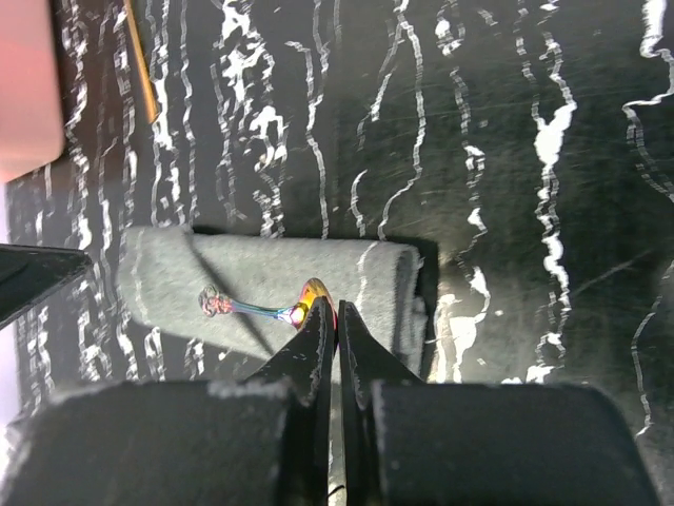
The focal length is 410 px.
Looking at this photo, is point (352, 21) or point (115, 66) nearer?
point (352, 21)

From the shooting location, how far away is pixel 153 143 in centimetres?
38.0

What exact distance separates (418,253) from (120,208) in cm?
33.1

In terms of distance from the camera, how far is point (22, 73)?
43.7 cm

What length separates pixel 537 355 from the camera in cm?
20.8

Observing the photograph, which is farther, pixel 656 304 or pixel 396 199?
pixel 396 199

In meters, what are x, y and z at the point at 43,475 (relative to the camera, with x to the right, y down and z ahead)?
(-0.021, 0.016, 0.029)

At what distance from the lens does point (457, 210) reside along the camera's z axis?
225 millimetres

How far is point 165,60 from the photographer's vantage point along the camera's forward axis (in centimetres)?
36.0

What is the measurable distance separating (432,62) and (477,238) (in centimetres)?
10.0

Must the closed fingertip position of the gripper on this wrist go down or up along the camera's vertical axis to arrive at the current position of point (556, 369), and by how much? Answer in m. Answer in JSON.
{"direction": "down", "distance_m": 0.036}

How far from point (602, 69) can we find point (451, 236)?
0.337 ft

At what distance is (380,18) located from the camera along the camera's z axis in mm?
242

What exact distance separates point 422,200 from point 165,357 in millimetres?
298

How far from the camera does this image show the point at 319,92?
27.0 centimetres

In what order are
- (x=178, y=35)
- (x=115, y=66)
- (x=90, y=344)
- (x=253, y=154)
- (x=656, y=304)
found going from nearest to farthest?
1. (x=656, y=304)
2. (x=253, y=154)
3. (x=178, y=35)
4. (x=115, y=66)
5. (x=90, y=344)

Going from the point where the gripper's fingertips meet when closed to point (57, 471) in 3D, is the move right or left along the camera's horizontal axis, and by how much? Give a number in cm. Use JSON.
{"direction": "left", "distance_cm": 1.9}

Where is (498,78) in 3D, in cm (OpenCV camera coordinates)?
(8.0, -9.1, 20.8)

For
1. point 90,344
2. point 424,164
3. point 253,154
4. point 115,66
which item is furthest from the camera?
point 90,344

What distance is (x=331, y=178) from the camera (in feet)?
0.888

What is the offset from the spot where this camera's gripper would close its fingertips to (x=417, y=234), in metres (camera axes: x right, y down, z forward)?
(0.046, -0.033, 0.090)

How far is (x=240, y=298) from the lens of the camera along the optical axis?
0.301 m

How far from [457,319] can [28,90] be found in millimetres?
503

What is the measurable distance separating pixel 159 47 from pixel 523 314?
369mm

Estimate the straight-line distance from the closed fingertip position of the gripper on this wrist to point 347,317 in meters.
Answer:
0.026

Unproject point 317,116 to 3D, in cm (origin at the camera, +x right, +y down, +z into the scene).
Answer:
(-1.6, -9.3, 27.3)

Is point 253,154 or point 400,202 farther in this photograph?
point 253,154
